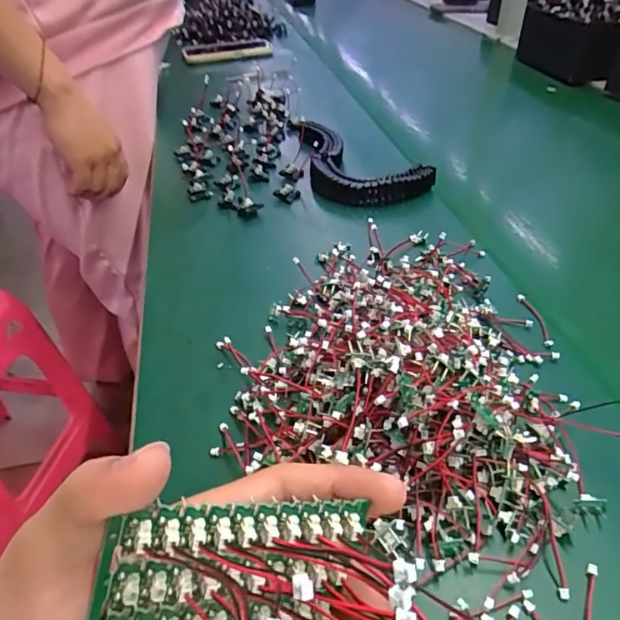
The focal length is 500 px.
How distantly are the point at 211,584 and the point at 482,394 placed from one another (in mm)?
181

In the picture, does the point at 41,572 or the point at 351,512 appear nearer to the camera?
the point at 41,572

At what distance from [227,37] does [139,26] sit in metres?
0.492

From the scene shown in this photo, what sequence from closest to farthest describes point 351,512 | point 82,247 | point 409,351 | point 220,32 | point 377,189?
point 351,512 → point 409,351 → point 377,189 → point 82,247 → point 220,32

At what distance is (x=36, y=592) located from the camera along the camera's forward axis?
140mm

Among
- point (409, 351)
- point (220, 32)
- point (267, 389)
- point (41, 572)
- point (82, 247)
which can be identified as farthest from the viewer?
point (220, 32)

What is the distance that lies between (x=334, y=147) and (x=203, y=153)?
160 mm

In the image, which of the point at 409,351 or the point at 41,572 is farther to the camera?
the point at 409,351

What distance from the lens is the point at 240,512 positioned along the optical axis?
0.150 metres

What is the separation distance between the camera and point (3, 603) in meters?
0.142

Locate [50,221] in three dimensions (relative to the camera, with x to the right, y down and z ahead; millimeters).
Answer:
(-365, -125, 703)

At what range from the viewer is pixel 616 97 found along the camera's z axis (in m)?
0.839

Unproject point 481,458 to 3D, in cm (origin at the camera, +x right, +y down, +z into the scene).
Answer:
(9.2, 8.0, 26.9)

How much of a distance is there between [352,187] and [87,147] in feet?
1.023

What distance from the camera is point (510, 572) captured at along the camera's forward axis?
0.777 ft

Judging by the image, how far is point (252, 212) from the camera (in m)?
0.508

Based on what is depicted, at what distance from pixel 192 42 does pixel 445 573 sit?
116.6 cm

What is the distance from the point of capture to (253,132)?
67.8cm

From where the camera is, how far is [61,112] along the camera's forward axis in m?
0.552

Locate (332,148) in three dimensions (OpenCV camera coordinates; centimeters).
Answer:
(2.6, -18.4, 57.1)

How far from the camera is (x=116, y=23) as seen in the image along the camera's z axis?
62.0cm

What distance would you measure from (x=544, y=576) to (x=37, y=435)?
1.293m

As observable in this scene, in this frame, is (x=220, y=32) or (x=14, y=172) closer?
(x=14, y=172)
